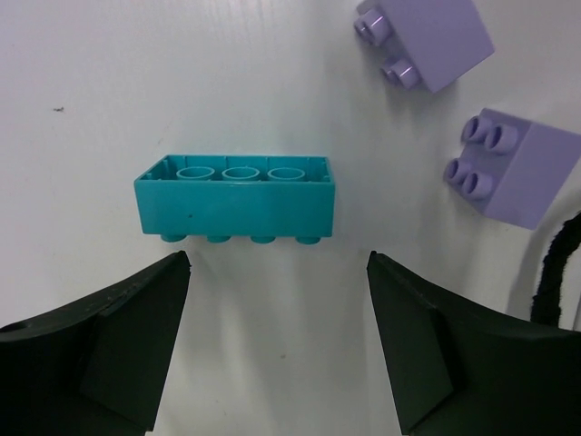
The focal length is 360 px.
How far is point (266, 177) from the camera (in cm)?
13.3
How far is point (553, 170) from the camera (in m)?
0.108
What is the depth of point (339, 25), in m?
0.118
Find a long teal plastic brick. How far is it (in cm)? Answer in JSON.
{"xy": [265, 199], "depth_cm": 11.0}
